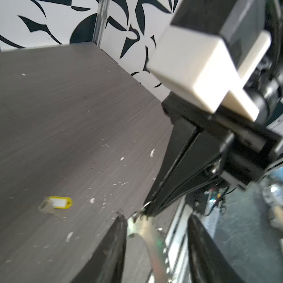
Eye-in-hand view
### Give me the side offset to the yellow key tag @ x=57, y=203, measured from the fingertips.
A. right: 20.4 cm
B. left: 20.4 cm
B

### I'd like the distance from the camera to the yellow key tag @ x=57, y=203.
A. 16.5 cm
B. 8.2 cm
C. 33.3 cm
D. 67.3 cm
C

